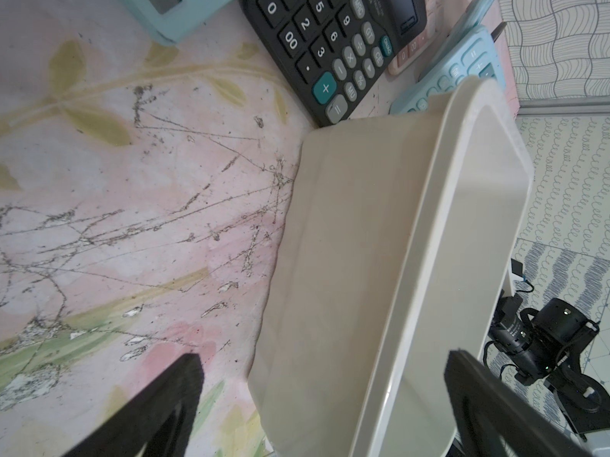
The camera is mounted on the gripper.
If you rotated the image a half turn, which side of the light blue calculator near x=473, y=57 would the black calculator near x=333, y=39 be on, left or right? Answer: right
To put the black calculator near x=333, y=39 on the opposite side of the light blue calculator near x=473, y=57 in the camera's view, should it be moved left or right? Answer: right
